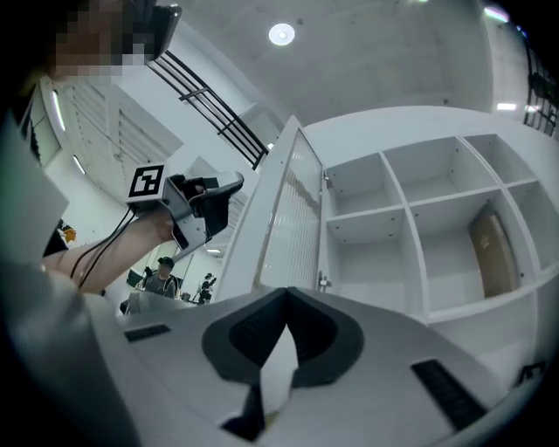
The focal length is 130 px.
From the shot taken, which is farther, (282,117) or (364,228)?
(282,117)

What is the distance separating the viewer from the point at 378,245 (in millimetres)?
511

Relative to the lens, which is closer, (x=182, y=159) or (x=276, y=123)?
(x=182, y=159)

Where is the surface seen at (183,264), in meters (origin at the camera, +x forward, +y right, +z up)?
(5.071, -4.592, -1.968)

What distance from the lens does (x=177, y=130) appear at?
1.006 meters

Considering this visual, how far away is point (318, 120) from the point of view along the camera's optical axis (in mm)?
3687

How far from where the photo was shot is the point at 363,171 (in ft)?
1.906

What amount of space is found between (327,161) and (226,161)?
1181 millimetres

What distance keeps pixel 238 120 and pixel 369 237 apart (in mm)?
2678

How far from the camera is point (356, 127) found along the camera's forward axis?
109.5cm

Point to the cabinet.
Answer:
(410,218)

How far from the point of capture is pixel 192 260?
5.169m

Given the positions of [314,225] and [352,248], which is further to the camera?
[352,248]

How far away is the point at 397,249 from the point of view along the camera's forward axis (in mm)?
453

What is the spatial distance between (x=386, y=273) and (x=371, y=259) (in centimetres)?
8.7

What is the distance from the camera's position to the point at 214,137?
1.340 meters

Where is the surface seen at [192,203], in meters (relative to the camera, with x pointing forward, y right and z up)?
(0.180, -0.141, 0.029)

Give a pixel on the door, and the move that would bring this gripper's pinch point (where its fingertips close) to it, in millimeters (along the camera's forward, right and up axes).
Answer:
(287,218), offset (182, 16, 61)

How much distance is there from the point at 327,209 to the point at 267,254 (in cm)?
37.7
